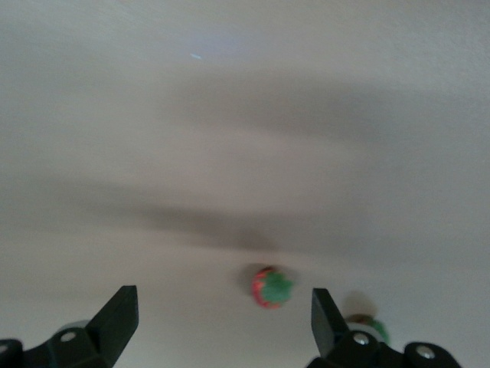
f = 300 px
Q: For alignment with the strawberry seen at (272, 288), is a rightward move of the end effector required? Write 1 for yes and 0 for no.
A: 1
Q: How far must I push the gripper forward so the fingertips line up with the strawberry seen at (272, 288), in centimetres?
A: 6.4 centimetres
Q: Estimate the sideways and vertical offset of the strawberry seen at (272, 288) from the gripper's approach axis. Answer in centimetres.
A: 3.2 centimetres right, 2.9 centimetres down
